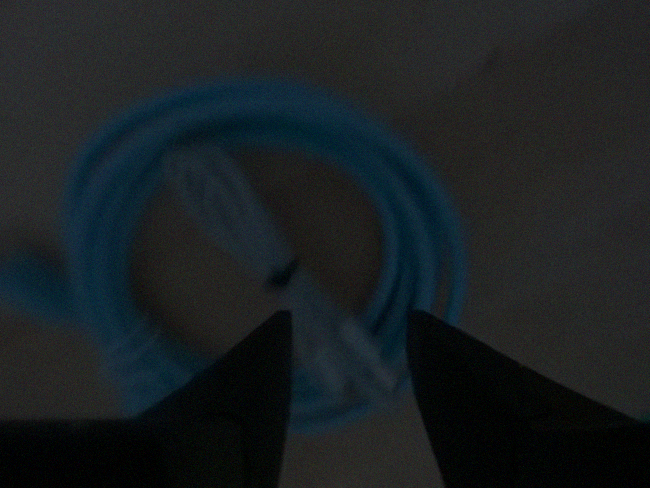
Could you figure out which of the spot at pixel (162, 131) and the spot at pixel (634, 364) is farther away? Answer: spot at pixel (634, 364)
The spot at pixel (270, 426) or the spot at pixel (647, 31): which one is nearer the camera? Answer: spot at pixel (270, 426)
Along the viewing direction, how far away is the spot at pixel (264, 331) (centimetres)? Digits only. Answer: 9.2
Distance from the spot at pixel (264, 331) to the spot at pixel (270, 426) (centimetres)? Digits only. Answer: 2.1
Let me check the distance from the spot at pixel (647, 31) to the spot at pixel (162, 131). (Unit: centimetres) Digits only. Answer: 16.1
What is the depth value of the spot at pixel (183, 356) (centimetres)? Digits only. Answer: 18.0
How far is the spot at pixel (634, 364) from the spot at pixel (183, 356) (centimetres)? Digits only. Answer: 20.3
